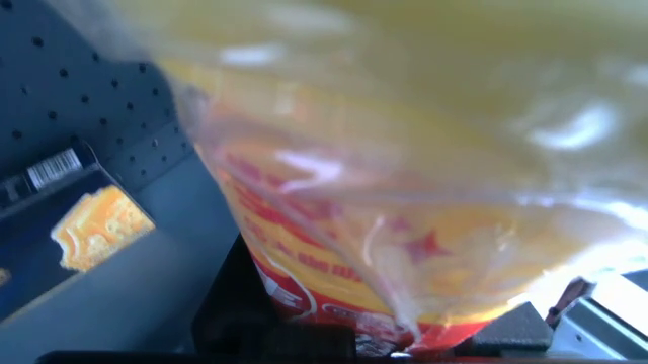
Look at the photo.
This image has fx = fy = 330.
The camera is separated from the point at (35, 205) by 22.2 centimetres.
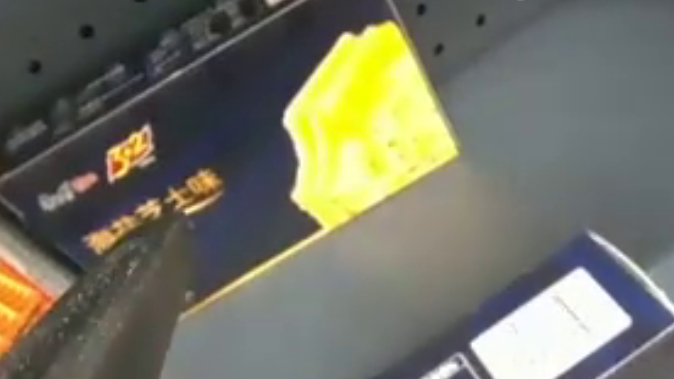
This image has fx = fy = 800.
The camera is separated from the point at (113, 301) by 10.4 centimetres.
